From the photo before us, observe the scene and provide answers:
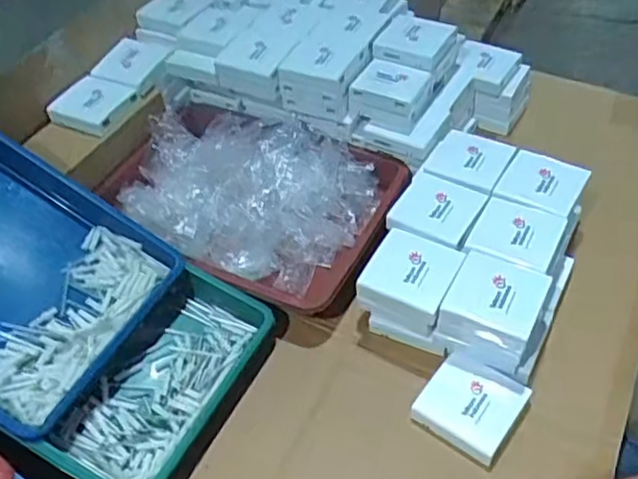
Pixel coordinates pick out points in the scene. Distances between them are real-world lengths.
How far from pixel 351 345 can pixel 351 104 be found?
29.5 cm

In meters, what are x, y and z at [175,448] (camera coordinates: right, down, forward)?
(-0.135, 0.196, 0.585)

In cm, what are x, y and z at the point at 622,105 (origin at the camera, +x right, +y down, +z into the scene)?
(45.7, -20.1, 93.7)

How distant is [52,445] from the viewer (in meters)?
0.564

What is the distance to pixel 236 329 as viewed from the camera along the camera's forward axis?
669mm

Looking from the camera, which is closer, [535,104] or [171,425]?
[171,425]

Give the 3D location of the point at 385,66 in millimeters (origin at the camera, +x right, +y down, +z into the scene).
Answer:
(82, -213, 767)

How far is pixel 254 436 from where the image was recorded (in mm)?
668

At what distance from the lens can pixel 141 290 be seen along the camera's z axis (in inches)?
25.35

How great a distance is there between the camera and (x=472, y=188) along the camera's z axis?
0.690 metres

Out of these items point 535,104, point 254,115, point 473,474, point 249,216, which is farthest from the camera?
point 535,104

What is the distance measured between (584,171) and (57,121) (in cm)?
63.3

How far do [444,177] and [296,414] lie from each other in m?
0.306

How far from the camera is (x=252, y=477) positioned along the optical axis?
2.150ft

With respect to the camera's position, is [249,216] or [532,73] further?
[532,73]

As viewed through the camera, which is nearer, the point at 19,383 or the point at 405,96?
the point at 19,383

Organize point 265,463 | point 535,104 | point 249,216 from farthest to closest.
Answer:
1. point 535,104
2. point 249,216
3. point 265,463

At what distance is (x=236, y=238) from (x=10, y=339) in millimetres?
249

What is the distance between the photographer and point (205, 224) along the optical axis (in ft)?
2.402

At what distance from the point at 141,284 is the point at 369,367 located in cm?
25.3

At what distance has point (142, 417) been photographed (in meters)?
0.603

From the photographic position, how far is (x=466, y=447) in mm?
570

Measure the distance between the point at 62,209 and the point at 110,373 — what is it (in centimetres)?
19.1
